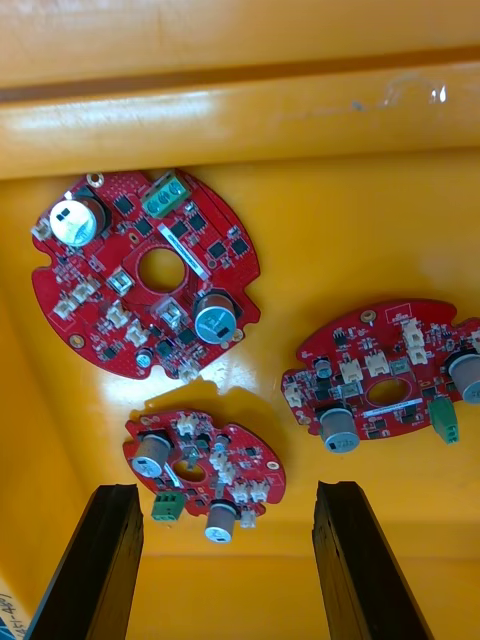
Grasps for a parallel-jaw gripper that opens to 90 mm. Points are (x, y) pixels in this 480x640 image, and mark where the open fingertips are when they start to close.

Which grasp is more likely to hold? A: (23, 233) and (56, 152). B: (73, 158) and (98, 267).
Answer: B

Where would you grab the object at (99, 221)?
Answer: [[13, 144], [141, 283]]

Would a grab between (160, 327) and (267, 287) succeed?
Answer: Yes

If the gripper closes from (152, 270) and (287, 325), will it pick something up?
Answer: Yes

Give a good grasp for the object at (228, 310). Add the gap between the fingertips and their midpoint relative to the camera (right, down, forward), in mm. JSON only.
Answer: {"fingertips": [[168, 312], [259, 314]], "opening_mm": 38, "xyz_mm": [-7, 2, 164]}

